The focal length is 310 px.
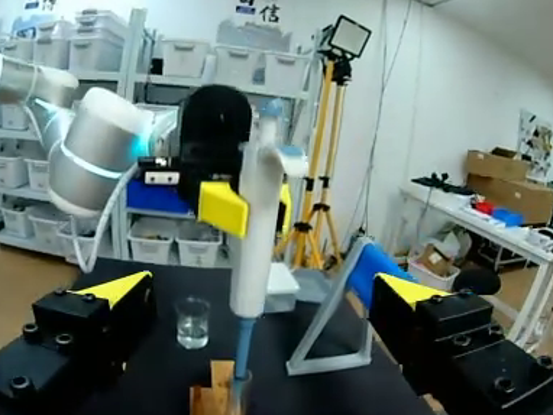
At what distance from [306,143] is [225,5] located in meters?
1.338

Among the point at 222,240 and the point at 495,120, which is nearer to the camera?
the point at 222,240

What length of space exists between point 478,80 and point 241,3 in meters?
2.740

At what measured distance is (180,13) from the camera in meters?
1.964

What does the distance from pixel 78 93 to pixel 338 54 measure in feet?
6.401

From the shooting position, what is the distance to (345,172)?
8.642ft

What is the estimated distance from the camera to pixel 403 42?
2430 mm

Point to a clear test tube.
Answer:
(235,411)

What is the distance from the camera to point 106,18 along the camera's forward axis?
1422 mm

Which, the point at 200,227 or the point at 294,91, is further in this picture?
the point at 200,227

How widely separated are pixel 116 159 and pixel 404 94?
282.2 cm

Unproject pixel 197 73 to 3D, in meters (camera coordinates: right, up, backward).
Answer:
(-0.478, 0.807, -1.674)

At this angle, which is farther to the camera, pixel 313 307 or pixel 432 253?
pixel 432 253

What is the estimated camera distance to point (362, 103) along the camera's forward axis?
8.168 feet

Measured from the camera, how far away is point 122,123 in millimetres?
332

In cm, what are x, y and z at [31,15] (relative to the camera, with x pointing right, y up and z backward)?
(-216.5, 160.4, -160.4)

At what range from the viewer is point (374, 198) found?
2789 mm

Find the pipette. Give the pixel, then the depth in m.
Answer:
(255,223), 0.185 m

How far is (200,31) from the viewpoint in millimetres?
2046
